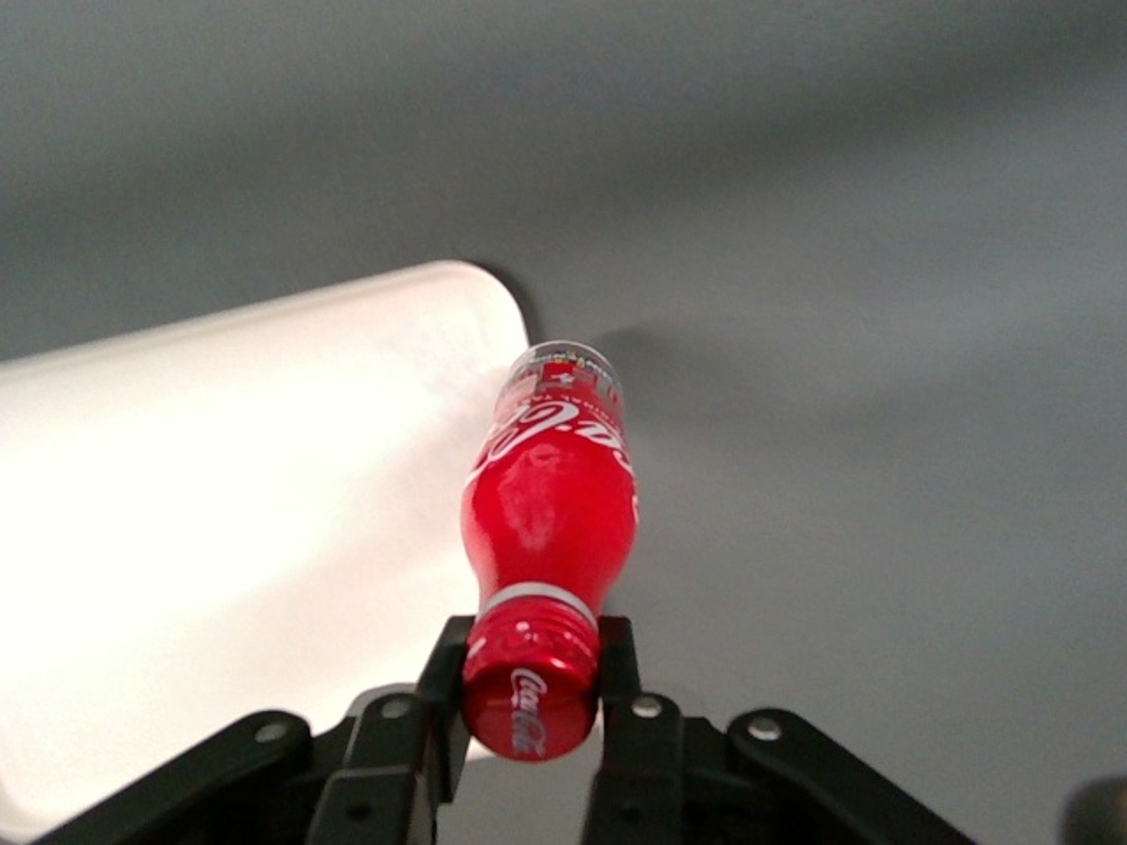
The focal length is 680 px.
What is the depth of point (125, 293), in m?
0.330
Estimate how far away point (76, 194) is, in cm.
32.0
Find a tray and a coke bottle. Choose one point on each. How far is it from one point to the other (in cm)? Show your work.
Tray: pixel (231, 511), depth ≈ 35.3 cm
Coke bottle: pixel (550, 511), depth ≈ 16.5 cm
Gap across the image ≈ 17.4 cm
Depth gap = 35.3 - 16.5 = 18.8 cm
Distance = sqrt(gap across the image^2 + depth gap^2) = sqrt(17.4^2 + 18.8^2) = 25.6 cm
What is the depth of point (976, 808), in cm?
40.2
